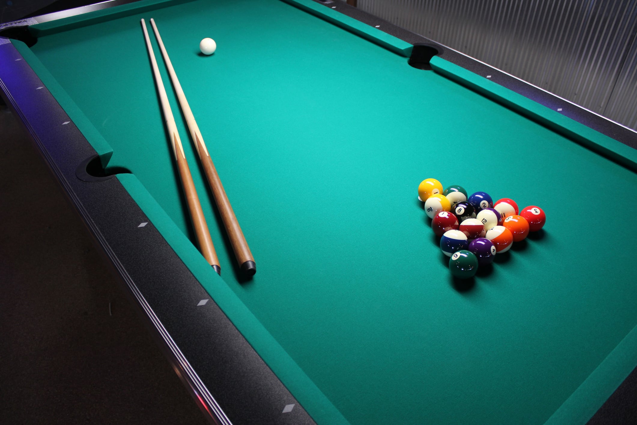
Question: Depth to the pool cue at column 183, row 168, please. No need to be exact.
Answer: Approx. 1.6 m

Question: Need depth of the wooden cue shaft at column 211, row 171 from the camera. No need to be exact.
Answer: Approx. 1.6 m

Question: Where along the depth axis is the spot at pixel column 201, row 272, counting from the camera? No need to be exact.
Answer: Approx. 1.3 m

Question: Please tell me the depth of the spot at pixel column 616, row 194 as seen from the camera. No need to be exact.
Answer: Approx. 1.6 m

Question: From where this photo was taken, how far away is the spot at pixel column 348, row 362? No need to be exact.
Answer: Approx. 1.2 m

